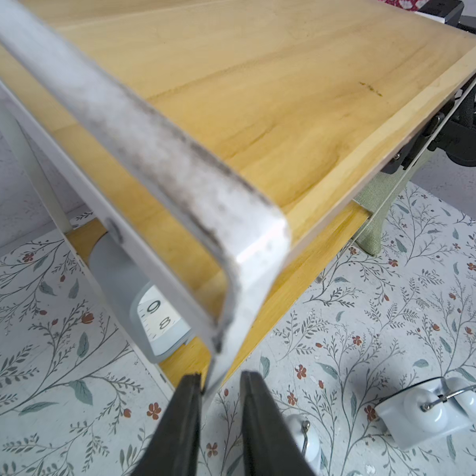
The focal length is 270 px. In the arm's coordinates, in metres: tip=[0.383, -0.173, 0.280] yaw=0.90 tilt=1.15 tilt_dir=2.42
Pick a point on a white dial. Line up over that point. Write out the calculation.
White dial: pixel (157, 314)
Where the gripper would land: (228, 385)
Error right in the picture ≈ -0.037 m
Error up in the picture ≈ 0.045 m
Picture right, in the arm's axes = (cos(yaw), sin(yaw)) = (cos(0.90), sin(0.90)) = (0.622, 0.783)
Picture up, in the arm's axes = (-sin(yaw), cos(yaw)) = (-0.783, 0.622)
Move = error right × picture right + error up × picture up = -0.037 × (0.622, 0.783) + 0.045 × (-0.783, 0.622) = (-0.058, -0.001) m
New position = tip + move = (0.383, -0.173) + (-0.058, -0.001) = (0.325, -0.174) m
Length of the move = √((-0.058)² + (-0.001)²) = 0.058 m
Lined up before the move (within 0.02 m)? 0.058 ≥ 0.02, so no
